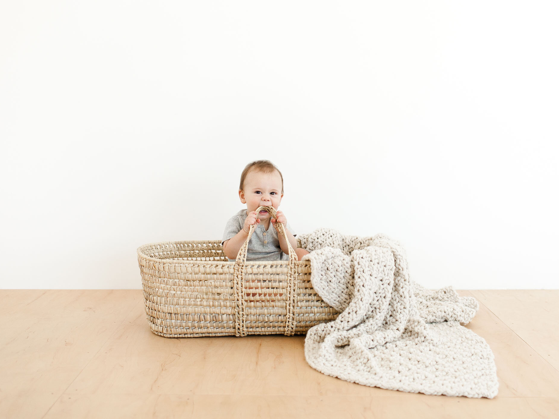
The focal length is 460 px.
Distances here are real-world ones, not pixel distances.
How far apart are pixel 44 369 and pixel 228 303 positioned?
1.73 ft

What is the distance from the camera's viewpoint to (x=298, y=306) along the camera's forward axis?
1420mm

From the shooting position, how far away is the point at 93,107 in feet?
6.51

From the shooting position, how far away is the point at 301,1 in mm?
1974

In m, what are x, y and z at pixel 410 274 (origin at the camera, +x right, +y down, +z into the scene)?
(0.60, 0.29, 2.07)

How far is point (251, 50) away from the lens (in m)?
1.98

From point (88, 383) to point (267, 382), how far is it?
1.46 ft

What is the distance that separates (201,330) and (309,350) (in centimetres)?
36

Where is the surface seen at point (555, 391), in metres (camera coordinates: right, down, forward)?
(0.67, 0.45, 1.12)

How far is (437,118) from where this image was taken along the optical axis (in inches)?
80.3

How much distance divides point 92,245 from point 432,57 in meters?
1.73

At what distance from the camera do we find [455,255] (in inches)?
82.7

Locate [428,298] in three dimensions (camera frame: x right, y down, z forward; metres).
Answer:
(0.56, 0.34, 1.73)

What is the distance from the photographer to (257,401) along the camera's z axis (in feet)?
3.45

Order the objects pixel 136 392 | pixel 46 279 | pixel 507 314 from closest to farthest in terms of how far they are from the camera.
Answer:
pixel 136 392 → pixel 507 314 → pixel 46 279

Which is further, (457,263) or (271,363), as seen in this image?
(457,263)

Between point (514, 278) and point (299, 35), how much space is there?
147 centimetres

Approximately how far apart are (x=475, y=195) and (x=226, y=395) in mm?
1513

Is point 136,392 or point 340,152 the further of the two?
point 340,152

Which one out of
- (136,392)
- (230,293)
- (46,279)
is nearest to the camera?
(136,392)

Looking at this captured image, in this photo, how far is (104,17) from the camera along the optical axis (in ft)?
6.41

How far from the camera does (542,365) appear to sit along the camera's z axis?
4.18 ft
